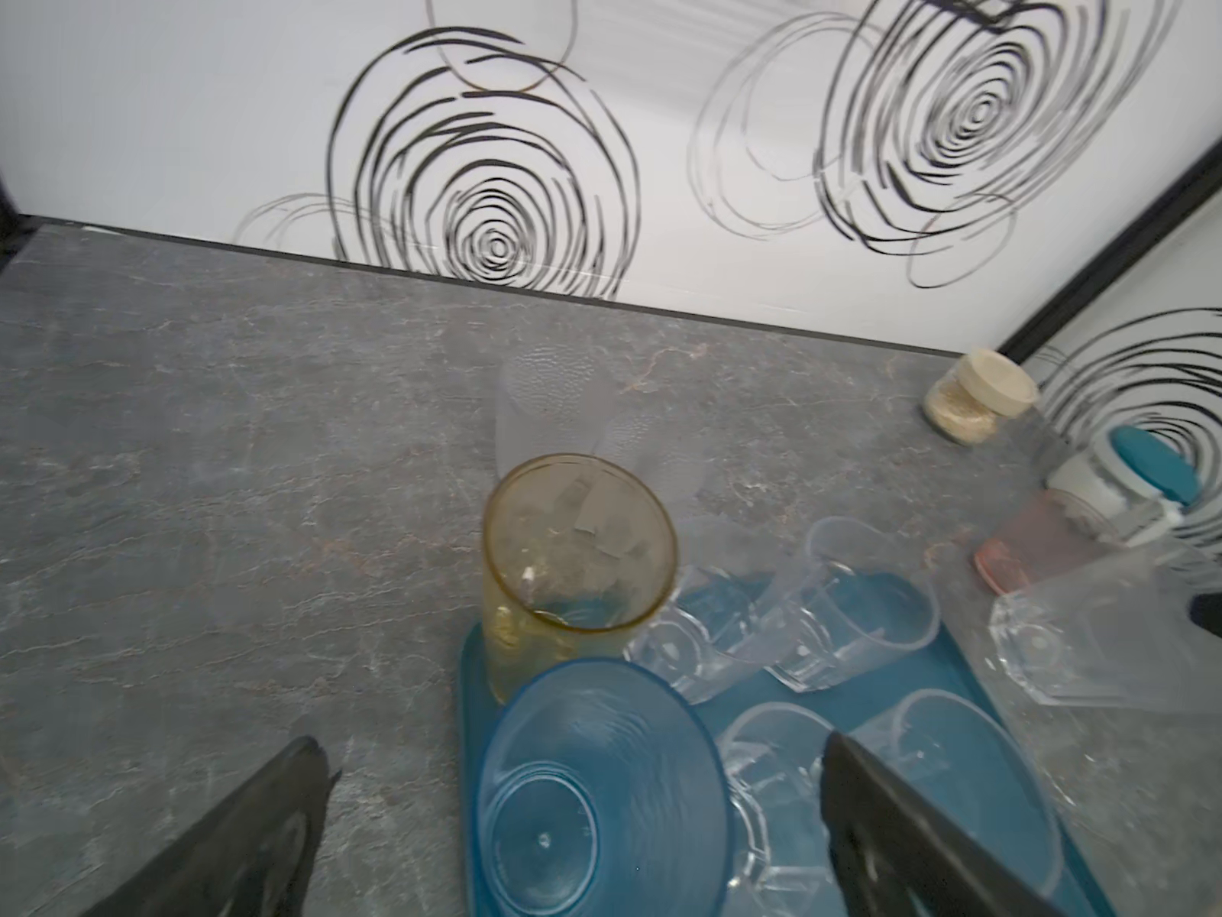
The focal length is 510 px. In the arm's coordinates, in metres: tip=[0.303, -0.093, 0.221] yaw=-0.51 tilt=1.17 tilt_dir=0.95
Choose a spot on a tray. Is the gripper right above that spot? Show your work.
Tray: at (934, 666)
Going straight down, the gripper lands at: (459, 864)
Offset right in the picture: about 0.344 m
Offset up in the picture: about 0.116 m
Picture right, in the arm's axes = (cos(yaw), sin(yaw)) = (cos(-0.51), sin(-0.51)) = (0.873, -0.488)
Picture up, in the arm's axes = (-sin(yaw), cos(yaw)) = (0.488, 0.873)
Move = offset right * picture right + offset up * picture up = 0.344 * (0.873, -0.488) + 0.116 * (0.488, 0.873) = (0.357, -0.067) m
Target = tip + move = (0.303, -0.093) + (0.357, -0.067) = (0.660, -0.160) m
Length of the move = sqrt(0.357^2 + (-0.067)^2) = 0.363 m
Lined up (within 0.02 m)? 0.363 >= 0.02, so no
